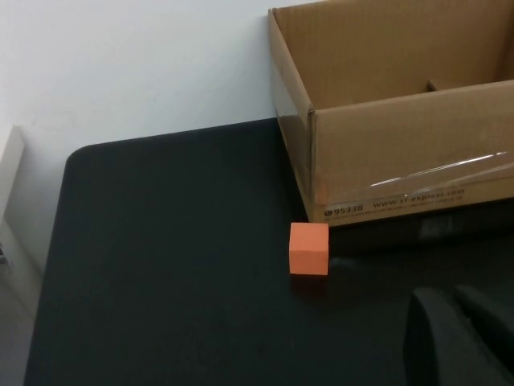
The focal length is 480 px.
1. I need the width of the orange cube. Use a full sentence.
The real-world width of the orange cube is close to 0.036 m.
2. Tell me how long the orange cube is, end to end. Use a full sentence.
From one end to the other, the orange cube is roughly 0.050 m.
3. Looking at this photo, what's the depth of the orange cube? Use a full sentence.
The orange cube has a depth from the camera of 0.463 m.
